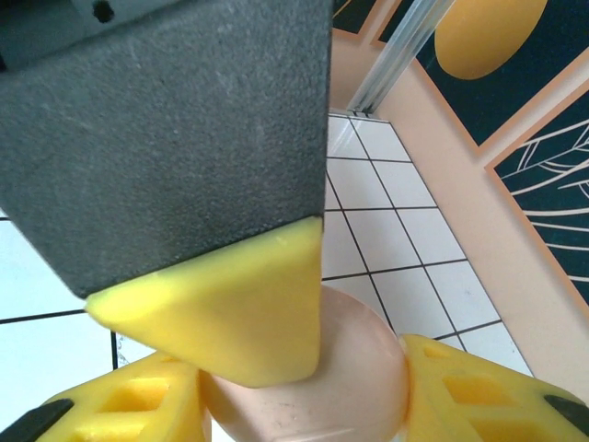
Seen from the camera, of point (x=238, y=155) and point (x=502, y=246) the further one is point (x=502, y=246).
In camera coordinates, point (x=563, y=37) has a depth of 446 mm.
As far as I can tell, point (x=427, y=284) is 504 mm from the camera.
From the camera, point (x=355, y=130) is more distant than point (x=218, y=316) by 596 mm.
The range from the camera to point (x=228, y=352) is 59 mm.
From point (x=228, y=352) to point (x=563, y=37) it is 576 mm.
distance from point (x=238, y=155) to point (x=502, y=246) is roughly 570 mm
